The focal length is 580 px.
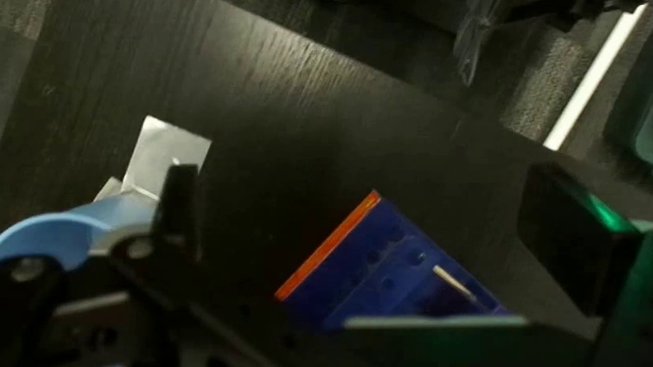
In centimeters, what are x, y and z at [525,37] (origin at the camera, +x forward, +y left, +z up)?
(145.9, -48.0, 35.8)

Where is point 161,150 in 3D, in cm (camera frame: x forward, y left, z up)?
(40.2, 11.6, 2.3)

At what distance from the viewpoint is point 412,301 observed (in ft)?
1.249

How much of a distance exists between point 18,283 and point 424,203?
1.155 feet

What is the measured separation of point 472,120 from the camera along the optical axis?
0.419 meters

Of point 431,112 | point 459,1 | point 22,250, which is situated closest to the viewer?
point 22,250

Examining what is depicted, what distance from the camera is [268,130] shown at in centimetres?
40.8

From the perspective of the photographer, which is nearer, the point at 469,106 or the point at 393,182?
the point at 393,182

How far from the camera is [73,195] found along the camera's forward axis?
40.3 cm

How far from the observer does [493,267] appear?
44.4cm

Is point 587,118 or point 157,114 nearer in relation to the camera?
point 157,114

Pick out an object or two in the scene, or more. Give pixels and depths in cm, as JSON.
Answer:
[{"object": "platform", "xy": [364, 262], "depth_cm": 39.2}, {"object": "cup", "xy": [43, 240], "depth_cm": 28.5}]

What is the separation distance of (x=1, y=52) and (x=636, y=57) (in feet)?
4.949

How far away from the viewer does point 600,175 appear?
434 millimetres

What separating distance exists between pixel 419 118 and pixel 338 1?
1.013 metres

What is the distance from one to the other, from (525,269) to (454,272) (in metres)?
0.066

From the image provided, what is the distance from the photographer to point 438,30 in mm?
1397

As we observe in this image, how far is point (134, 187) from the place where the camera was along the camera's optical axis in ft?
1.329
